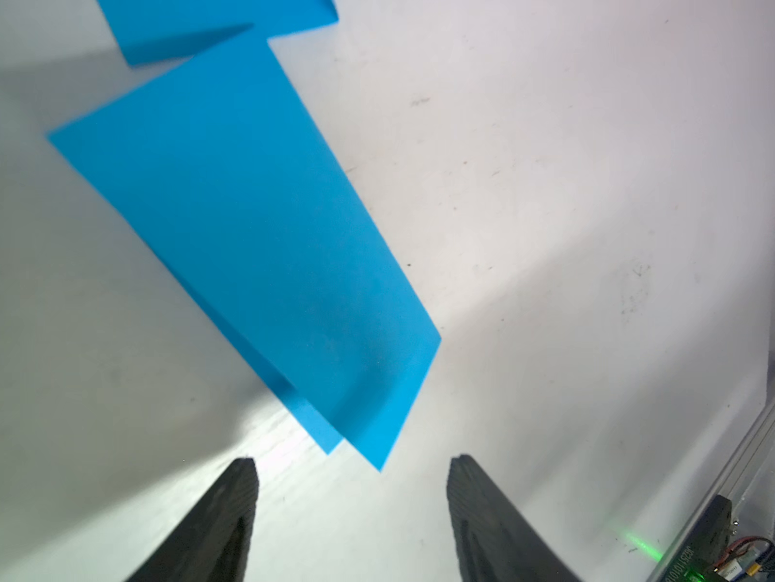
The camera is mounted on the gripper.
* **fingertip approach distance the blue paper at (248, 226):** 2.9 centimetres
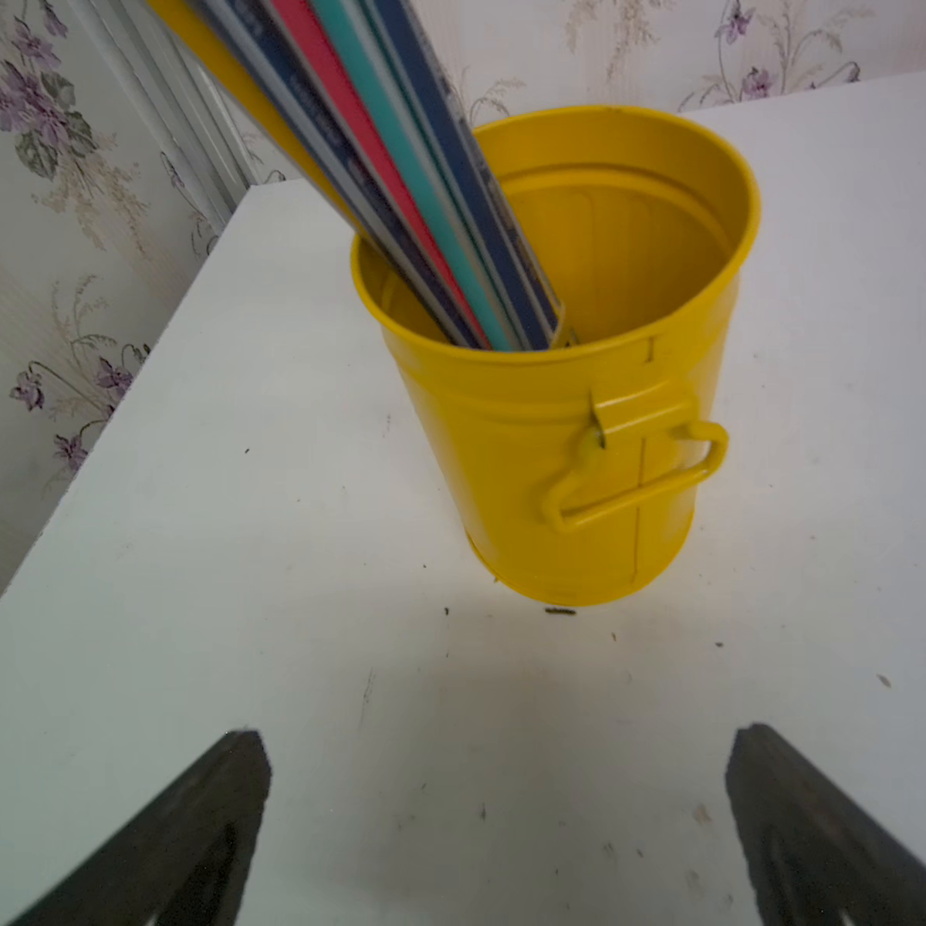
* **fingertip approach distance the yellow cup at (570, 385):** 3.3 centimetres
